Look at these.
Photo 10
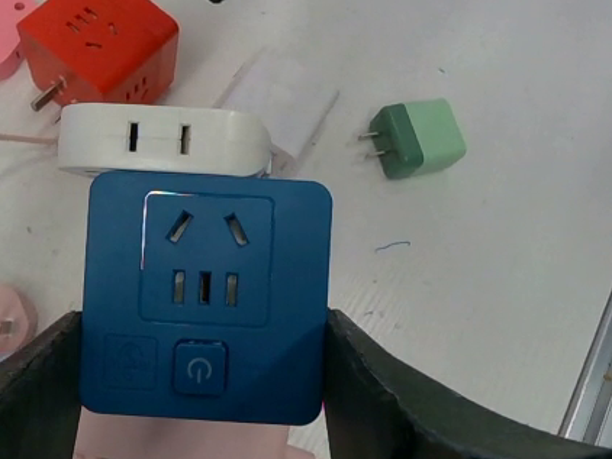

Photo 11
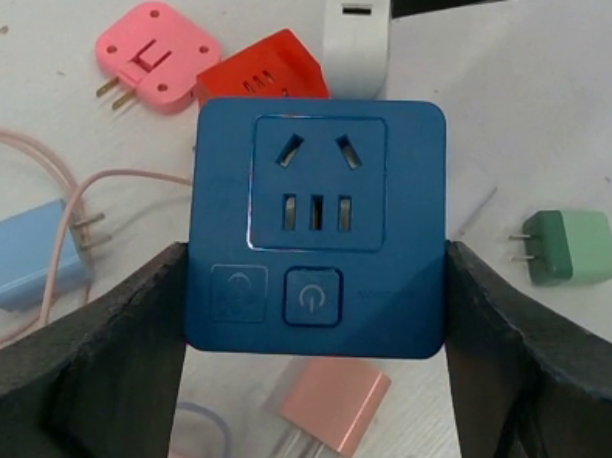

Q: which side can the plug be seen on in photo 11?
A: left
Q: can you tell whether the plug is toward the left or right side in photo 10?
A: left
